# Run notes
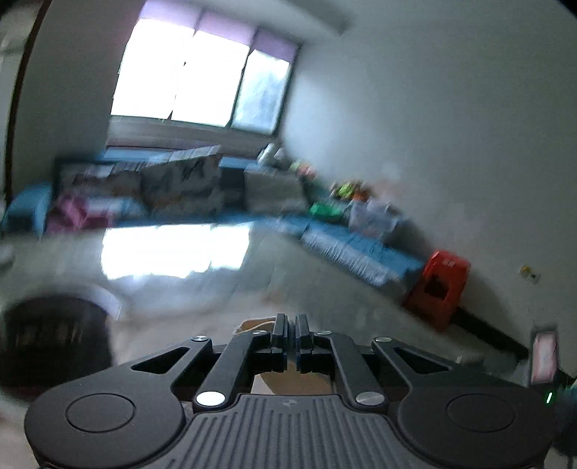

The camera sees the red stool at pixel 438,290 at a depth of 1.7 m.
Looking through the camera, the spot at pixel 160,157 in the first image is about 1.9 m away.
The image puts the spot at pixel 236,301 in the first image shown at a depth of 0.4 m.
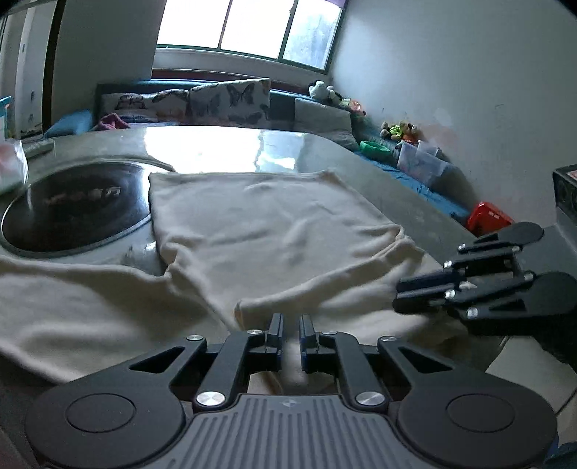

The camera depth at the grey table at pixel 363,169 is 0.6 m.
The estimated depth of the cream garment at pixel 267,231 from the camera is 0.3 m.
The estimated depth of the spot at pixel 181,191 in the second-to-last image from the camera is 1.9 m.
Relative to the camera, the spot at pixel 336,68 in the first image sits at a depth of 2.6 m.
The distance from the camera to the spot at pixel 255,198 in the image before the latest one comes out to 2.3 m.
